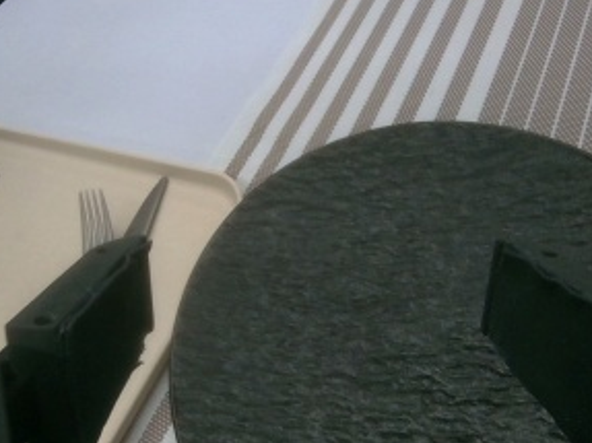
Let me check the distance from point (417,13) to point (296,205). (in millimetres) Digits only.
191
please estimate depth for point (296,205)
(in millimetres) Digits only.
231
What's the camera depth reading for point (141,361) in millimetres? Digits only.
219
